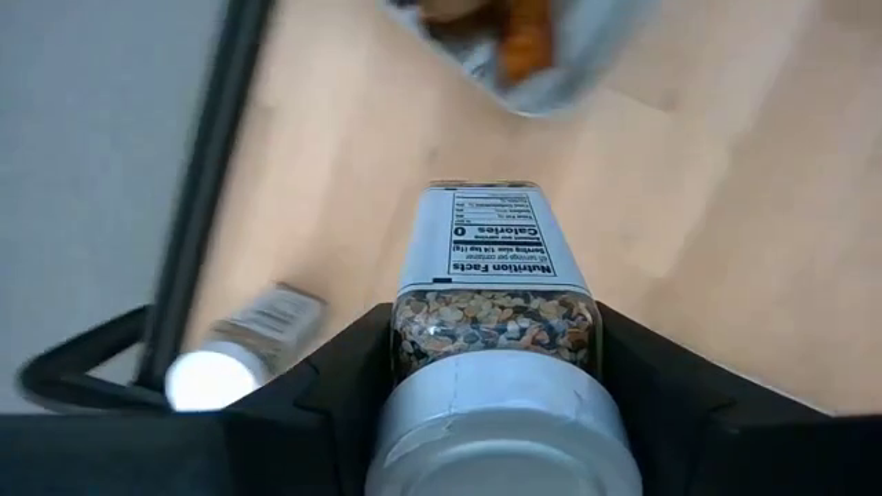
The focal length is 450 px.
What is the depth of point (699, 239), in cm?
29.3
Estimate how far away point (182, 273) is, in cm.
29.3
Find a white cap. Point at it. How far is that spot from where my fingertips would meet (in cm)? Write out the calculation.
Where the fingertips would meet: pixel (486, 330), depth: about 11.0 cm
White cap: pixel (215, 374), depth: about 20.7 cm
Forward = object depth - fingertip depth = 20.7 - 11.0 = 9.7 cm
Right of the fingertips: about -11.7 cm
Down from the fingertips: about 3.8 cm
Distance = sqrt(forward^2 + right^2 + down^2) = sqrt(9.7^2 + (-11.7)^2 + 3.8^2) = 15.7 cm
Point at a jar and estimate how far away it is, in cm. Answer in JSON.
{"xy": [494, 295], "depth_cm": 8.4}
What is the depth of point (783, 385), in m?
0.314
